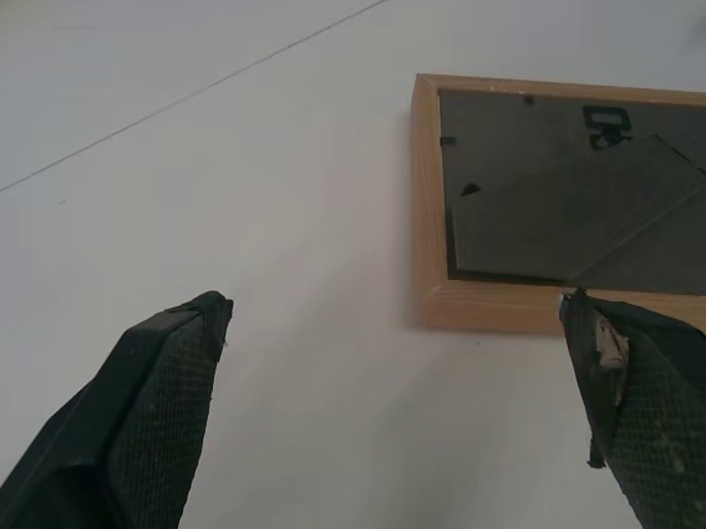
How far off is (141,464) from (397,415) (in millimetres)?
109

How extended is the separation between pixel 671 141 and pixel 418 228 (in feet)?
0.402

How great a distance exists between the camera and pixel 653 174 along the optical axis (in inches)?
7.79

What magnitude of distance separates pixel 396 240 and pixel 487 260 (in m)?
0.044

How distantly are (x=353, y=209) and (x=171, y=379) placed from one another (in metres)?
0.148

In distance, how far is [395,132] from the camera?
0.788 ft

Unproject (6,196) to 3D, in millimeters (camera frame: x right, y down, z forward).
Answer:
(-153, -30, 215)

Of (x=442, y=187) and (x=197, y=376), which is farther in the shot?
(x=442, y=187)

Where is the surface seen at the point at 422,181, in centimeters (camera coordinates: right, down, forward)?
(2.8, -3.4, 19.9)

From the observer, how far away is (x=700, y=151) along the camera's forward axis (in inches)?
8.19

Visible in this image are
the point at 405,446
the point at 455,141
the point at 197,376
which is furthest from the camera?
the point at 455,141

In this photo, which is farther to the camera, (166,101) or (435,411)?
(166,101)

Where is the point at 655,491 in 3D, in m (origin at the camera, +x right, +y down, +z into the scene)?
(0.043, 0.032, 0.069)

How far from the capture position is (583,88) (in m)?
0.233

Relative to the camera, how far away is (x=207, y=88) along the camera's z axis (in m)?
0.253

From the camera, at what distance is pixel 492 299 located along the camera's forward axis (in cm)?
16.7

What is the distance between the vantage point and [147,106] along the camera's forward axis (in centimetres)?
24.4

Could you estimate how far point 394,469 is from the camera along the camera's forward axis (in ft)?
0.489

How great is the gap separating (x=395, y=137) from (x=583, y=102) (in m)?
0.088

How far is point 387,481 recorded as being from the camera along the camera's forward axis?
0.482 feet

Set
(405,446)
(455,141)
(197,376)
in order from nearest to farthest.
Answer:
(197,376) → (405,446) → (455,141)

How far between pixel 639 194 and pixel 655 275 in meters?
0.038

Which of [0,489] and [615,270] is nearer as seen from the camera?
[0,489]
